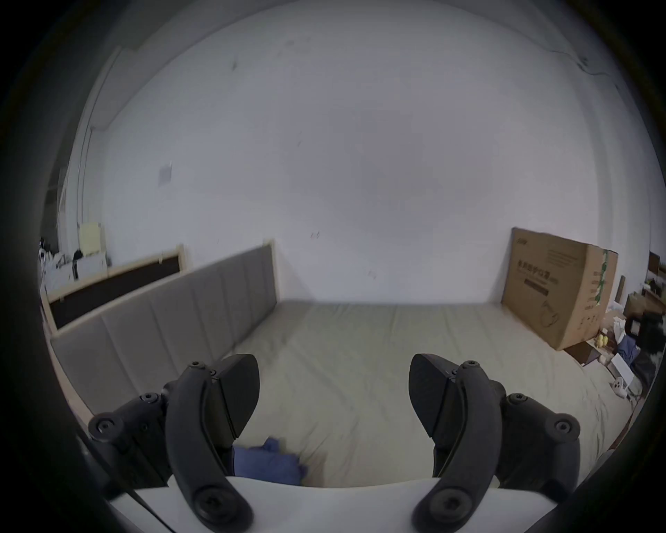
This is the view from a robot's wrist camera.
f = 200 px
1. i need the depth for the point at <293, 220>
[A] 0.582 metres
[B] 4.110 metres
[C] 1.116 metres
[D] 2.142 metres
C
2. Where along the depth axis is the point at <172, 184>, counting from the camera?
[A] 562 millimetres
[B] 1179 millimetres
B
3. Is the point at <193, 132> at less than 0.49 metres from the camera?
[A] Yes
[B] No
B
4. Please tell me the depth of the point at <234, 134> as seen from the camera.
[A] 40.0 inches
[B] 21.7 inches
A
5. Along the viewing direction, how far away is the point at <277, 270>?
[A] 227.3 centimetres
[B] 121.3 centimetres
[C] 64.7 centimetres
B
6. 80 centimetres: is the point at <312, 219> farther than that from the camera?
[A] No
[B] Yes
B
